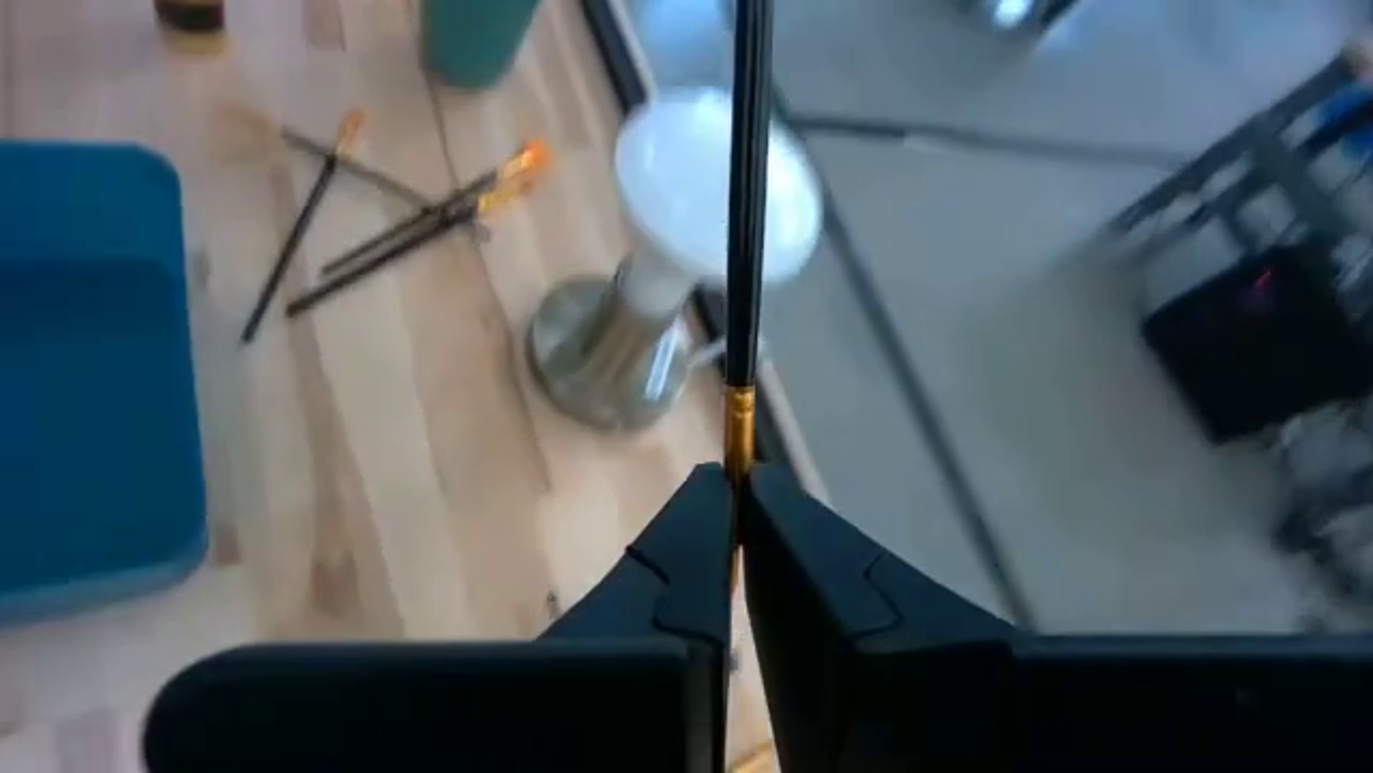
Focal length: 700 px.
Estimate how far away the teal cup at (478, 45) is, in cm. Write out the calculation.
True size ≈ 6.3 cm
Endpoints: (423, 45), (520, 45)
Apparent size = 520 − 423 = 97 px
Distance from the camera = focal length × true size / apparent size = 700 × 6.3 / 97 = 45.5 cm
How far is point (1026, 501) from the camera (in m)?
1.758
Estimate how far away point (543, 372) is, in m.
0.389
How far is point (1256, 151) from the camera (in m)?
2.179
